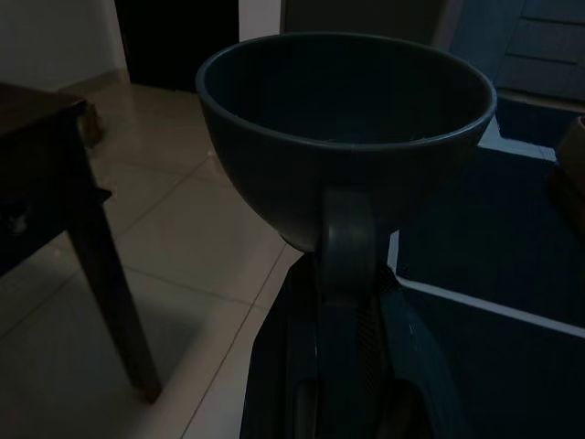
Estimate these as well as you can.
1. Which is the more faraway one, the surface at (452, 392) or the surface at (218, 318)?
surface at (218, 318)
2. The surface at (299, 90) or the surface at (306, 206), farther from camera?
surface at (299, 90)
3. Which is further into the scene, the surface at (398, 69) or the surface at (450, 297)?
surface at (450, 297)
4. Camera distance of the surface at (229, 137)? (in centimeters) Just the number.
9.2
